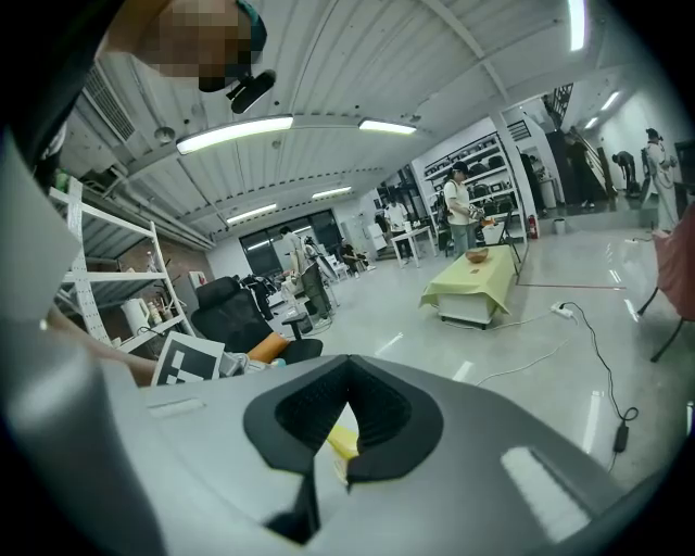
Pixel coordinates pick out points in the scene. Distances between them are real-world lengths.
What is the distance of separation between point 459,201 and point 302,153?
8.763ft

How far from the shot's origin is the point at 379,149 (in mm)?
3148

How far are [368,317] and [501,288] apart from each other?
5.054ft

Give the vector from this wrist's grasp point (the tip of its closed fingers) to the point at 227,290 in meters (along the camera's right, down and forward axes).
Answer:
(-0.912, 0.051, 0.959)

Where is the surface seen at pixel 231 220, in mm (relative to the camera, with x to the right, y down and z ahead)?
(-2644, -1248, 3115)

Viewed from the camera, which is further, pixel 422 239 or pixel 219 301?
pixel 422 239

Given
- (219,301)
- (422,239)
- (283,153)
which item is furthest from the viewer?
(422,239)

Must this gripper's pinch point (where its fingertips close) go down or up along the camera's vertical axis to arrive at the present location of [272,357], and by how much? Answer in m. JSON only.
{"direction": "down", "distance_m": 0.531}

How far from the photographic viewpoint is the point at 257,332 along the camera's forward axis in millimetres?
1110

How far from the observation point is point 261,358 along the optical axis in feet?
3.242

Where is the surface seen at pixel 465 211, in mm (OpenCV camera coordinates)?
(1357, -771, 1626)

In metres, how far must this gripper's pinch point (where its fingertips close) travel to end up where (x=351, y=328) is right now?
2.052

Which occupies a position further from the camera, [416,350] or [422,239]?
[422,239]

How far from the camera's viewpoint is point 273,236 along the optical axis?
4262 mm

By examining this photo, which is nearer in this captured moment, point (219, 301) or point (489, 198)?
point (219, 301)

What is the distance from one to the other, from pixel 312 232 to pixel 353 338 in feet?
11.523

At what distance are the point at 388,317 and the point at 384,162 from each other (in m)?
4.176

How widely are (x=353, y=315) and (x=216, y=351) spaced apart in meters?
2.332

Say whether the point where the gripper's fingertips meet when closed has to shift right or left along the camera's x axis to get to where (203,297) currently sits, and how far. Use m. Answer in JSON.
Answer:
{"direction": "left", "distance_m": 0.981}

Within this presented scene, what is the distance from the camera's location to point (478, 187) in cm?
239.0

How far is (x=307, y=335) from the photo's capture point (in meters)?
2.363

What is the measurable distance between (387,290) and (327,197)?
3380 millimetres

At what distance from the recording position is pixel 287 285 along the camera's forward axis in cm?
258.8

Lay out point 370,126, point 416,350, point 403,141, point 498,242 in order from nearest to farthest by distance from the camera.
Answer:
point 416,350 → point 498,242 → point 370,126 → point 403,141

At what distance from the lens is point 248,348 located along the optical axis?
3.273 feet

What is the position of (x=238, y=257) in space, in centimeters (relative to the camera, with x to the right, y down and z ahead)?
(-307.4, -51.6, 400.8)

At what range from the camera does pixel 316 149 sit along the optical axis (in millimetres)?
2500
